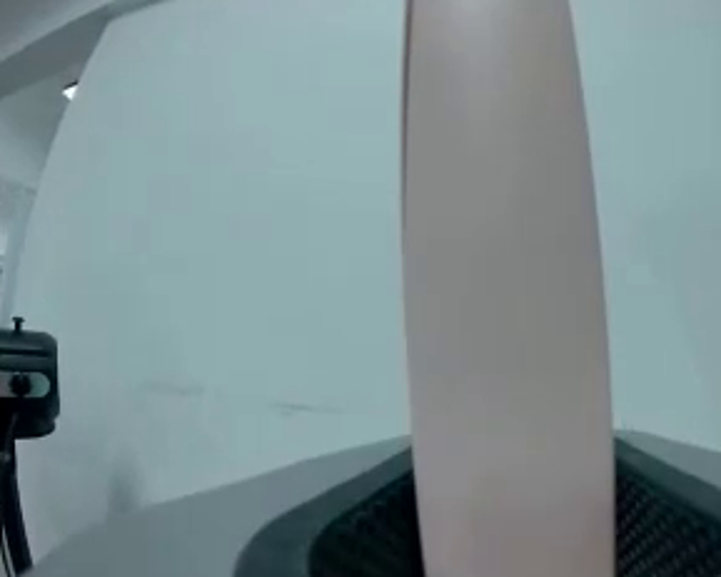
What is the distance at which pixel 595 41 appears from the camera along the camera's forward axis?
0.58 meters

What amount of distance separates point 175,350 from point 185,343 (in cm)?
2.9

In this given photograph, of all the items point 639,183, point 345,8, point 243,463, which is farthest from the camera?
point 345,8

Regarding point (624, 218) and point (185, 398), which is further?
point (185, 398)

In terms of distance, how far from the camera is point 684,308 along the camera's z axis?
0.45m

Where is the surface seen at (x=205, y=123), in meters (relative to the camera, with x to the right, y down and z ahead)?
(-0.368, -0.357, 0.845)

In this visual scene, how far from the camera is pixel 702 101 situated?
47.9 centimetres

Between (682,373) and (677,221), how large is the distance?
0.27 meters

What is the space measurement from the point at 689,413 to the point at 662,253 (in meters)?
0.28

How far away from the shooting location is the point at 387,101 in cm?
69.7

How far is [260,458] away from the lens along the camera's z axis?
66.7 centimetres

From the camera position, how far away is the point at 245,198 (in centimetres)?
76.1

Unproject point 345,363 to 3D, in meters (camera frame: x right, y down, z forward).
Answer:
(-0.026, 0.121, 0.634)

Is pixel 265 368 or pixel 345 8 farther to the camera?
pixel 345 8

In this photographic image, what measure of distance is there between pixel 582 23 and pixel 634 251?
0.54 m

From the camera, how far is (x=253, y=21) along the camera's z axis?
34.69 inches

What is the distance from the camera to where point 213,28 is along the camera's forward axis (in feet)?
3.04
